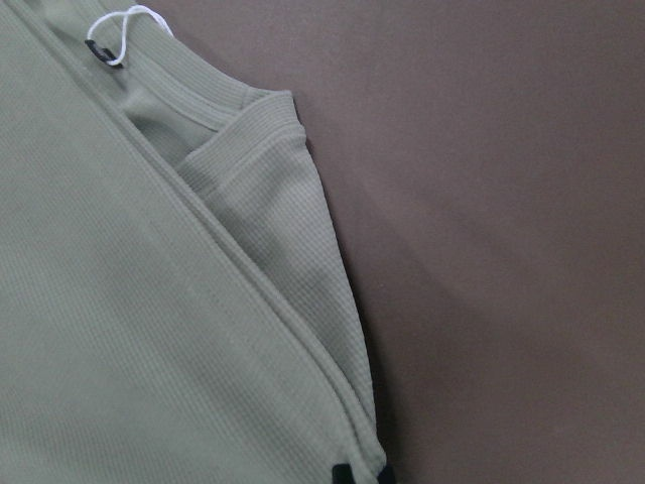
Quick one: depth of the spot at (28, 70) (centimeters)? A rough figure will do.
Approximately 24 cm.

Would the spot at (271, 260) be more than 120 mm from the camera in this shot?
yes

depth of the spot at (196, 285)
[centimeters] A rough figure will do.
Somewhere near 19 cm.

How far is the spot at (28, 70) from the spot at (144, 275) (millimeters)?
It comes to 131 mm.

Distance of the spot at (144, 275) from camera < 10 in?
yes

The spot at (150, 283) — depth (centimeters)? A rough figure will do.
I'd say 20 cm.

